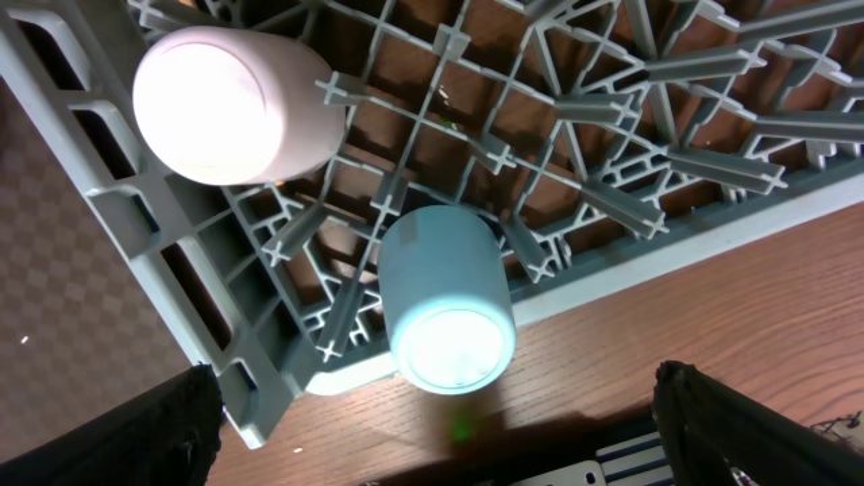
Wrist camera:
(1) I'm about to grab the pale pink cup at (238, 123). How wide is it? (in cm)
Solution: 7.5 cm.
